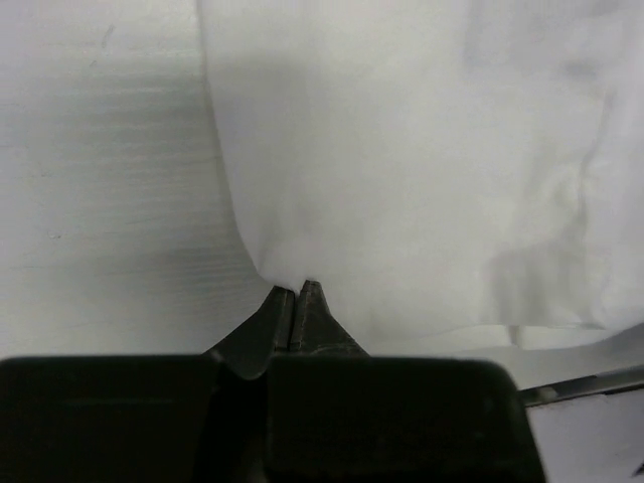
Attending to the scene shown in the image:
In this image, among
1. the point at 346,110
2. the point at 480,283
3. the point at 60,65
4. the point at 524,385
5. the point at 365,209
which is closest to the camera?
the point at 60,65

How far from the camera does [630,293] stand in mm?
190

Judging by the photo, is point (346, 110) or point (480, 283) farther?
point (480, 283)

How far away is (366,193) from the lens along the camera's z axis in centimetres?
14.7

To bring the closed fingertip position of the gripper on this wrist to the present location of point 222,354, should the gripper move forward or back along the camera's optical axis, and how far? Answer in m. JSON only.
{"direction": "back", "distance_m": 0.071}

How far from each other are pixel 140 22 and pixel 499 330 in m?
0.197

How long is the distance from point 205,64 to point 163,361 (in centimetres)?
10.4

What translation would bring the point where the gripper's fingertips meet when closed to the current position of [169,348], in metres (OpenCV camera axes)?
(-0.054, 0.025, 0.011)

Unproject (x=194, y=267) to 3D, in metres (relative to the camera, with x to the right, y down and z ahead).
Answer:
(-0.044, 0.008, 0.145)

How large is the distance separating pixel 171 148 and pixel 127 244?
3.8 cm

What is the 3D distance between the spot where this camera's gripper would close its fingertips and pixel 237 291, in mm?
25

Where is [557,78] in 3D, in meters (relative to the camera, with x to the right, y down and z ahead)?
(0.088, -0.060, 0.142)

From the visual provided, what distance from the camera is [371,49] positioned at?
12.3 centimetres

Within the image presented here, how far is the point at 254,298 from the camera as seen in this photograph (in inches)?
6.21

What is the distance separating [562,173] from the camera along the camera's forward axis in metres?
0.161

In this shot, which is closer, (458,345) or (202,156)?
(202,156)

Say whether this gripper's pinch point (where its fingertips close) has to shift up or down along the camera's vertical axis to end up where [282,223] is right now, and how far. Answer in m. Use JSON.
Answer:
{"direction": "up", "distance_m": 0.025}

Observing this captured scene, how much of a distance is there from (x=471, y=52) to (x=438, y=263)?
3.22 inches

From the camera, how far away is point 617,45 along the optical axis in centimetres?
13.8

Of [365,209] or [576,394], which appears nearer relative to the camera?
[365,209]

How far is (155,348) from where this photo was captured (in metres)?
0.159

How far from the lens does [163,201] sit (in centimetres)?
13.1

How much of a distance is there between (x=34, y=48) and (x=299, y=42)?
7.2 cm

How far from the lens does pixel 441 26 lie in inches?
4.86

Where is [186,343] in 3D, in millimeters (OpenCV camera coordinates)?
(-52, 40, 161)

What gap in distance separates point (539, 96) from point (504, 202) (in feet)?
0.138

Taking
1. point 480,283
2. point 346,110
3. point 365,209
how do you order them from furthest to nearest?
point 480,283 > point 365,209 > point 346,110
